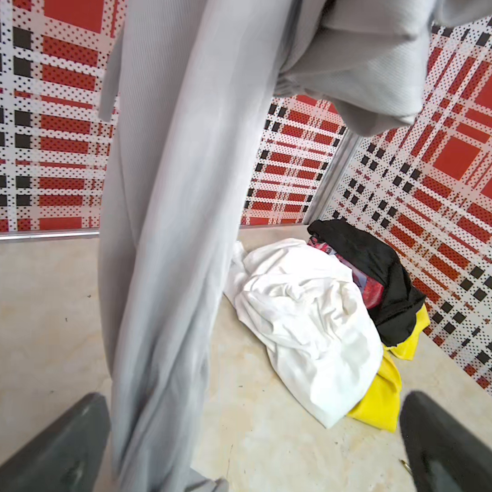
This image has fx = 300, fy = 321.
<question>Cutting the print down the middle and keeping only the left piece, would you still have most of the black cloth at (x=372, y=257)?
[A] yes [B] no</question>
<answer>[B]</answer>
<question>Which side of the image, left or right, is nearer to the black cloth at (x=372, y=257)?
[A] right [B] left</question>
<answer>[A]</answer>
